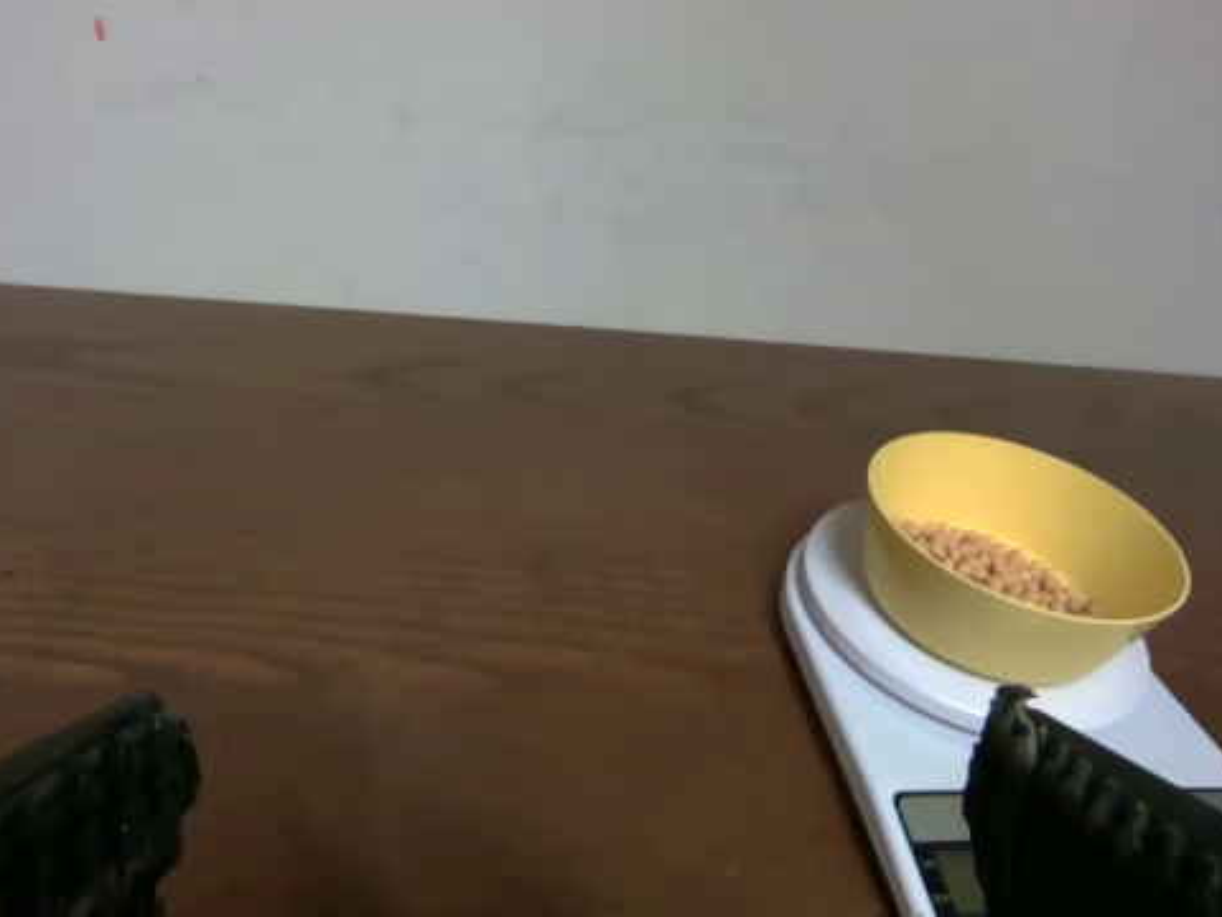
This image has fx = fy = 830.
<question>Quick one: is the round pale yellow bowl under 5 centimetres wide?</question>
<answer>No.</answer>
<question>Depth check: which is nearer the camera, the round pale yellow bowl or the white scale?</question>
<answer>The white scale.</answer>
